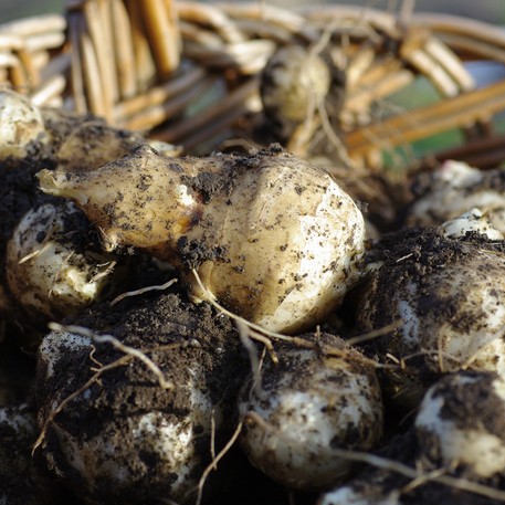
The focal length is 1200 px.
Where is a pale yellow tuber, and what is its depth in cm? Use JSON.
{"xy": [230, 227], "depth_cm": 29.0}
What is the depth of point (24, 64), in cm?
37.8
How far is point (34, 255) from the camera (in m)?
0.305
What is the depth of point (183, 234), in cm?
29.3
